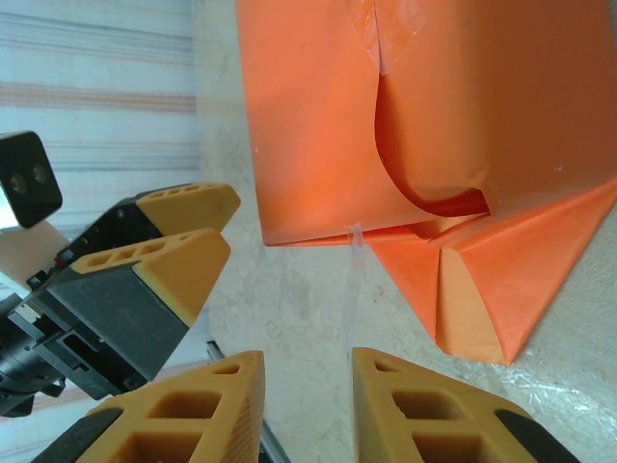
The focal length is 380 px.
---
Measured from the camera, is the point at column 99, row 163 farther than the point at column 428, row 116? Yep.
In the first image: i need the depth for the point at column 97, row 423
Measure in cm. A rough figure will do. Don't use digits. Six centimetres.
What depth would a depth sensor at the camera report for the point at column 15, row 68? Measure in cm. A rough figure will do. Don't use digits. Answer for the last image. Fifty-eight centimetres.
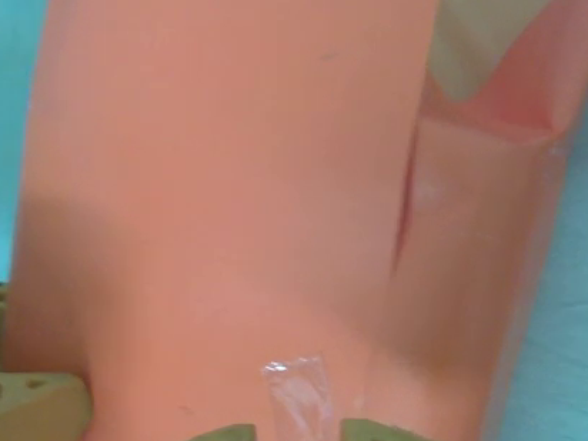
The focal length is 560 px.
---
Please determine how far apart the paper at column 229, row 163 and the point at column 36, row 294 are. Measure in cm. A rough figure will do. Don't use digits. Nine centimetres.
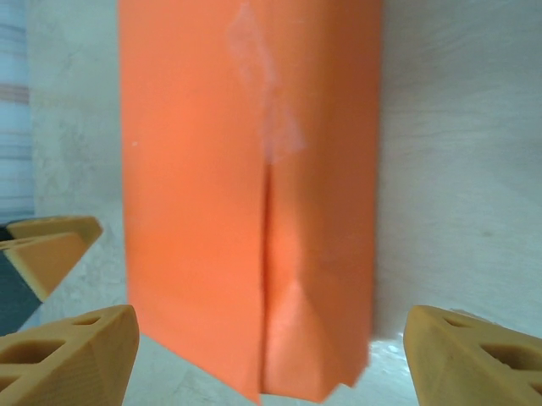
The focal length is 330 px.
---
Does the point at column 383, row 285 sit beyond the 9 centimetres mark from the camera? Yep.
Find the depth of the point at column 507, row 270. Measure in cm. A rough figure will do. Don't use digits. Fourteen centimetres.
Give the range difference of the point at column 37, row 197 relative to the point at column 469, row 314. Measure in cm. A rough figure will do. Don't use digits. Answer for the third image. Forty-five centimetres.
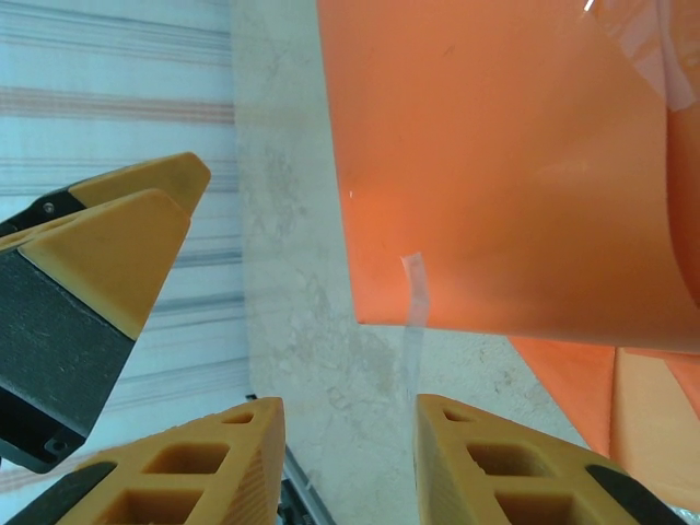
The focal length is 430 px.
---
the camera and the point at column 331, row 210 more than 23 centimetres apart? Yep.
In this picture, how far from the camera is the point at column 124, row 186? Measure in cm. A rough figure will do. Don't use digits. Twenty-one centimetres.
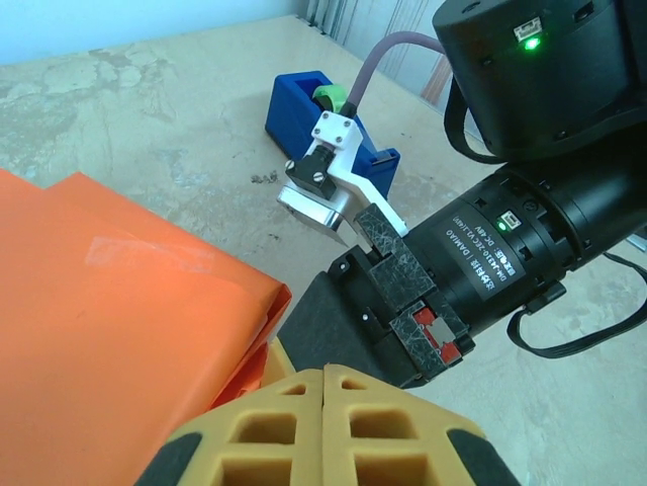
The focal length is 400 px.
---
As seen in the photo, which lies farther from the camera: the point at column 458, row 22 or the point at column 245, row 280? The point at column 245, row 280.
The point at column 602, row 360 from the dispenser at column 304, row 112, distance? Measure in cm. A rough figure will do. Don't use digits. Thirty-six centimetres.
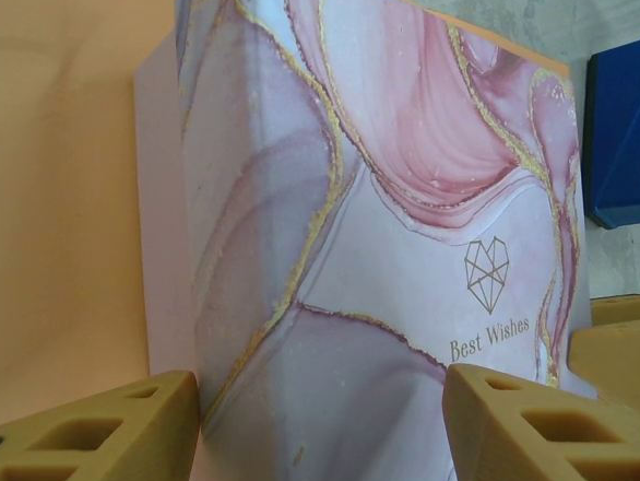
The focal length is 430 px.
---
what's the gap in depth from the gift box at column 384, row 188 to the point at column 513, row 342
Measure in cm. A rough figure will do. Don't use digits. Four centimetres.
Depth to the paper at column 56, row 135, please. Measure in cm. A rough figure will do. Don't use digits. Eleven centimetres.
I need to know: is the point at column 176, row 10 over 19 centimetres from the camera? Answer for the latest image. Nope.
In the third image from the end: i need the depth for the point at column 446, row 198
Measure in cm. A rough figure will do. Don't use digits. Twelve centimetres.
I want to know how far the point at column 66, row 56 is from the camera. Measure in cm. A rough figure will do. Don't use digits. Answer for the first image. Sixty-one centimetres.
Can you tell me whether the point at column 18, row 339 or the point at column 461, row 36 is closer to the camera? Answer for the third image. The point at column 18, row 339.
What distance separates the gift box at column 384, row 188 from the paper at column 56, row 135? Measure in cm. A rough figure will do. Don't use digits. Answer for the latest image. Nine centimetres.
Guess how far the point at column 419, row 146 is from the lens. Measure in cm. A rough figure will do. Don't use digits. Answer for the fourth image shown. Twelve centimetres.
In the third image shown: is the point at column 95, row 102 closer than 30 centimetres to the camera Nope.
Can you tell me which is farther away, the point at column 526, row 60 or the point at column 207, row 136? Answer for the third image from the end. The point at column 207, row 136.
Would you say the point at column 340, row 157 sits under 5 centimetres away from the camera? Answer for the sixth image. Nope.
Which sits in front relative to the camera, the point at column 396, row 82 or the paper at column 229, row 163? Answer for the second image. The point at column 396, row 82.
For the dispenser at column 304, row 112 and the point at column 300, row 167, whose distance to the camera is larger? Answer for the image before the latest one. The dispenser at column 304, row 112.
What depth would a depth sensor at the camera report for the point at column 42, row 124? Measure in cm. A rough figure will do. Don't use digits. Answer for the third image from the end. Fifty-six centimetres.
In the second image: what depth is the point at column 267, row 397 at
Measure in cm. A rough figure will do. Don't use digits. Thirteen centimetres.
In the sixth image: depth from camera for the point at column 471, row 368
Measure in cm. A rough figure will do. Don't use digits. Nine centimetres.
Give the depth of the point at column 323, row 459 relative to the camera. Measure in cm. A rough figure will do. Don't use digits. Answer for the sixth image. Eight centimetres.
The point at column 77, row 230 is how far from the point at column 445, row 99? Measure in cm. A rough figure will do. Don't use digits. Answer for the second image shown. Twelve centimetres.
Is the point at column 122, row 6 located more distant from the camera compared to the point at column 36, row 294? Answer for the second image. Nope.
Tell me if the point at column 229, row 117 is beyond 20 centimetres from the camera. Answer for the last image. Nope.
